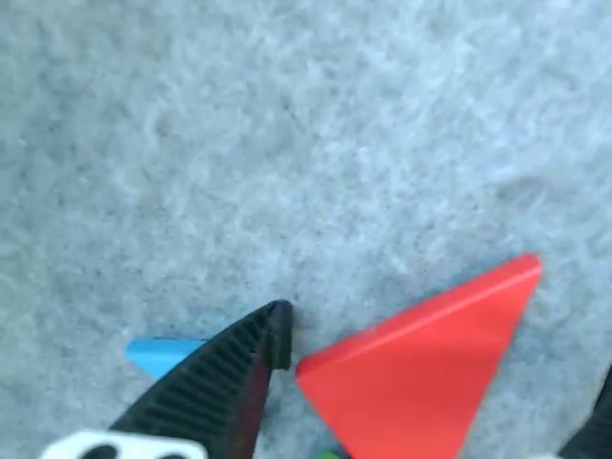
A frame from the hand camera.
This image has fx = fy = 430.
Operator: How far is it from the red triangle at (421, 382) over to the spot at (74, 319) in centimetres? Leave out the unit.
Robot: 10.1
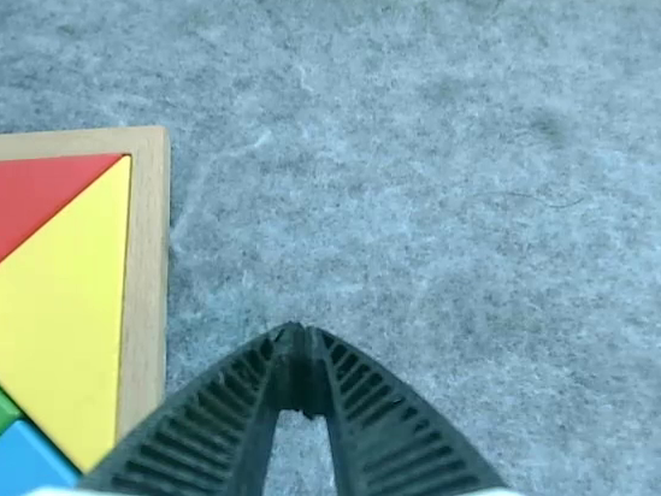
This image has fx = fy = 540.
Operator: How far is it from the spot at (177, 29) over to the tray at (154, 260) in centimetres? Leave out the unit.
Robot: 9.1
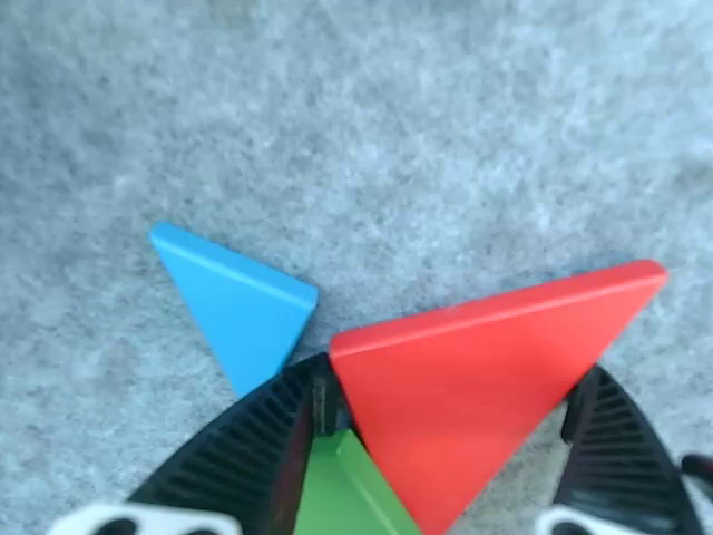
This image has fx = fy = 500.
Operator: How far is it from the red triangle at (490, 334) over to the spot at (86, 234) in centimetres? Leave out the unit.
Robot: 8.4
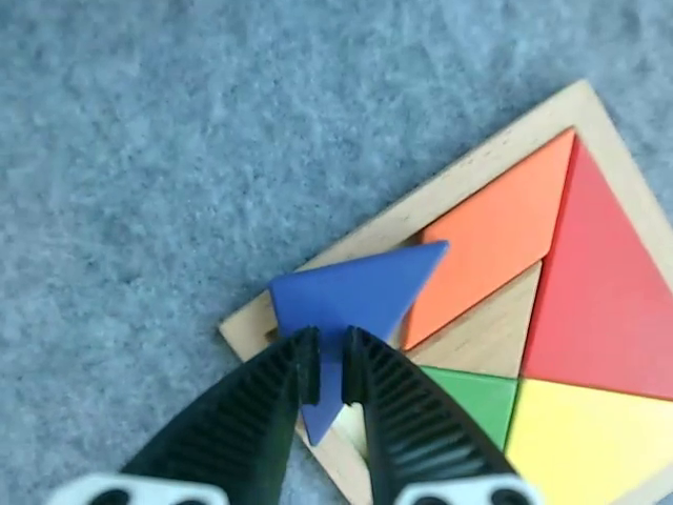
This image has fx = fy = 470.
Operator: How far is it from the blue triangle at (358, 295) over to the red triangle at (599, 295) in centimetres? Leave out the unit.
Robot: 6.8
